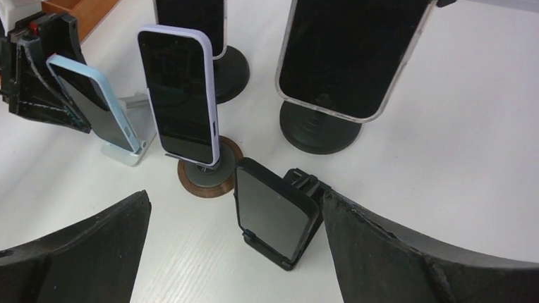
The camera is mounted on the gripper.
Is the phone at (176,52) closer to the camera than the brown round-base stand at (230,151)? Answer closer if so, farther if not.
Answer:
closer
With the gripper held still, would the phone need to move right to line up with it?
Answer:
Yes
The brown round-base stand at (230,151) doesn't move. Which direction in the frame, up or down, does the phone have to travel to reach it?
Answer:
down
